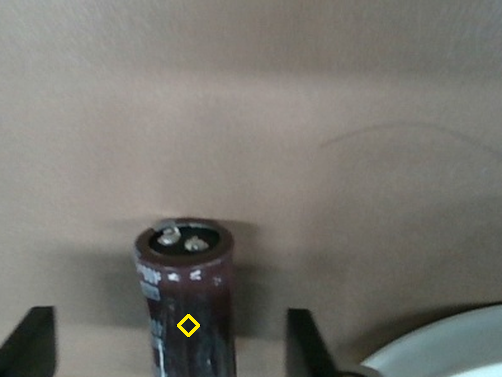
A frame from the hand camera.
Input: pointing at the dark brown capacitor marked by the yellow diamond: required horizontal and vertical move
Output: 0.007m to the right / 0.016m up
